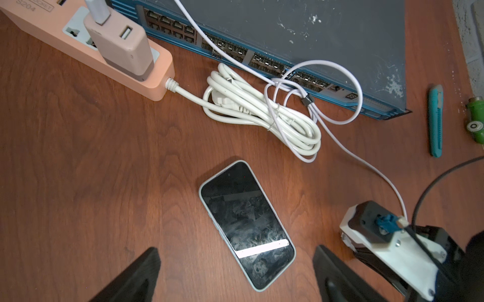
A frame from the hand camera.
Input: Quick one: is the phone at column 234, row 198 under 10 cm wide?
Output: yep
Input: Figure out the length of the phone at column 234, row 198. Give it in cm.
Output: 15.3 cm
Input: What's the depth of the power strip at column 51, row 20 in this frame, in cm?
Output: 16.2 cm
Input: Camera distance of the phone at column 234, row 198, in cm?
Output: 21.5 cm
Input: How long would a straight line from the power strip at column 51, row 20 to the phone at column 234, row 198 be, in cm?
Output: 25.2 cm
